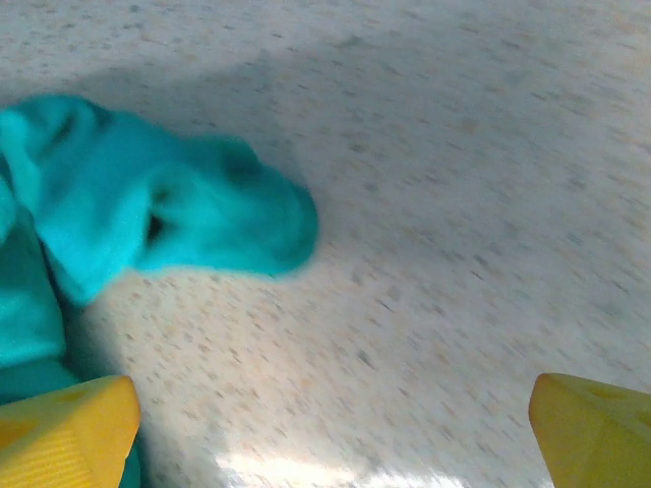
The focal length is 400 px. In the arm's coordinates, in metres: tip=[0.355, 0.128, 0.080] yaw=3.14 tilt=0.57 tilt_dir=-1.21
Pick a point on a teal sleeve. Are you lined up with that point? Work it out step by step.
Teal sleeve: at (173, 214)
Going straight down, the gripper lands at: (369, 345)
Offset right in the picture ≈ -0.068 m
Offset up in the picture ≈ 0.052 m
Picture right, in the arm's axes = (cos(yaw), sin(yaw)) = (cos(3.14), sin(3.14)) = (-1.000, 0.002)
Picture up, in the arm's axes = (-sin(yaw), cos(yaw)) = (-0.002, -1.000)
Move = offset right · picture right + offset up · picture up = -0.068 · (-1.000, 0.002) + 0.052 · (-0.002, -1.000) = (0.068, -0.052) m
New position = tip + move = (0.355, 0.128) + (0.068, -0.052) = (0.423, 0.076) m
Length of the move = √(0.068² + (-0.052)²) = 0.086 m
Lined up (within 0.02 m)? 0.086 ≥ 0.02, so no
